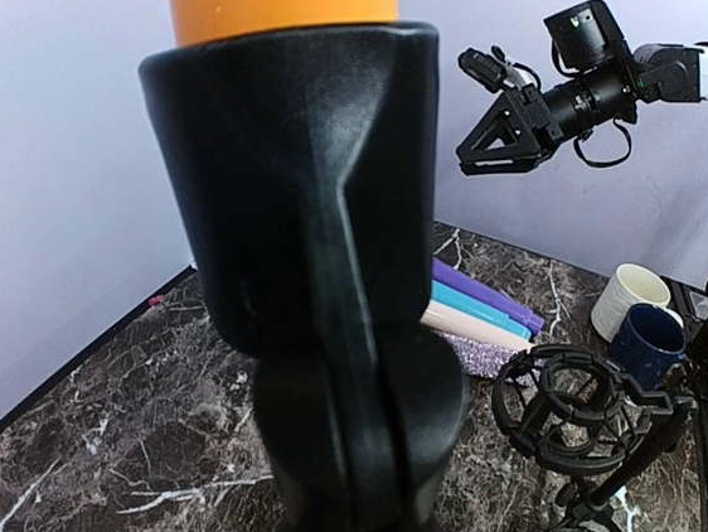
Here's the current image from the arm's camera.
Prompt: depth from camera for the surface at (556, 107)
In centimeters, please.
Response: It's about 37.7cm away.

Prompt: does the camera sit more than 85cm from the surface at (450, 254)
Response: No

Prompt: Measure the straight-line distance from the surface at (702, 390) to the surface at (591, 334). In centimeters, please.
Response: It's about 18.9cm.

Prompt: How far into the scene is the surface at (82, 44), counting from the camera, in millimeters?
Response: Looks like 335mm.

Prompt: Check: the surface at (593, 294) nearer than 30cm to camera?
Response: No

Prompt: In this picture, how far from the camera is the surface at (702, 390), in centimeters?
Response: It's roughly 44.0cm from the lens.

